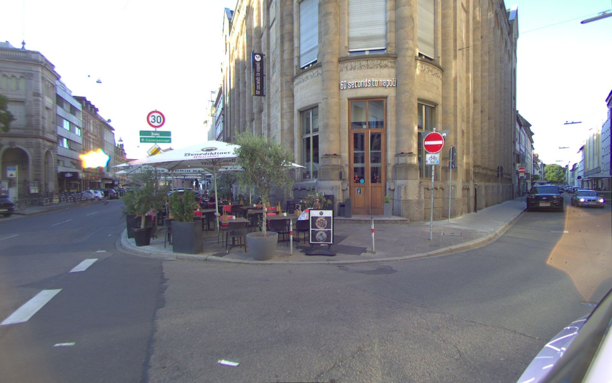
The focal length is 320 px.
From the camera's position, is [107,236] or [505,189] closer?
[107,236]

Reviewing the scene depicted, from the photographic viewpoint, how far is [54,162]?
46063 millimetres

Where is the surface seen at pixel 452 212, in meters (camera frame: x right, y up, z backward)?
(7.27, -1.15, -15.28)

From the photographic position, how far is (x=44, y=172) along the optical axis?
45576 millimetres

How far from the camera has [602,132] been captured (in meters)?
63.3

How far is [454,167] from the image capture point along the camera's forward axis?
15368 millimetres

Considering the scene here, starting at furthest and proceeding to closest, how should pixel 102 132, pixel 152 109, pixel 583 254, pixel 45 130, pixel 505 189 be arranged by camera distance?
pixel 102 132 → pixel 45 130 → pixel 505 189 → pixel 152 109 → pixel 583 254

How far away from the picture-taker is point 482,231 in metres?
10.8

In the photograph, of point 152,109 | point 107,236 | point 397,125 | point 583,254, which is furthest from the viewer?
point 397,125

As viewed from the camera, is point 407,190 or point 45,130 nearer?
point 407,190

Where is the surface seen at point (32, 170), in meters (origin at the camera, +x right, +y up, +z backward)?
(-35.19, 2.21, -41.25)

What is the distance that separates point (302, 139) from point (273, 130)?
3.19 meters

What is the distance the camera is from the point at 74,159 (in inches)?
2166

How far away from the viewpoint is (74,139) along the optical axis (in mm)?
54696

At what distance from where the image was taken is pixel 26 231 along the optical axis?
43.7 feet

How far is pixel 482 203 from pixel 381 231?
14003mm

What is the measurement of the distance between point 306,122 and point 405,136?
5.50m

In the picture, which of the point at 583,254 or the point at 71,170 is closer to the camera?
the point at 583,254

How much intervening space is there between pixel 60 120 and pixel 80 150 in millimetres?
10277

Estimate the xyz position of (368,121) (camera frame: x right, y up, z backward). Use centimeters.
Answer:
(319, 303, -1504)

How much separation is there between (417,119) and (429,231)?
5.66 meters

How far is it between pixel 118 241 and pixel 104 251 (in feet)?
7.87

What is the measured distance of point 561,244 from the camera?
856 cm
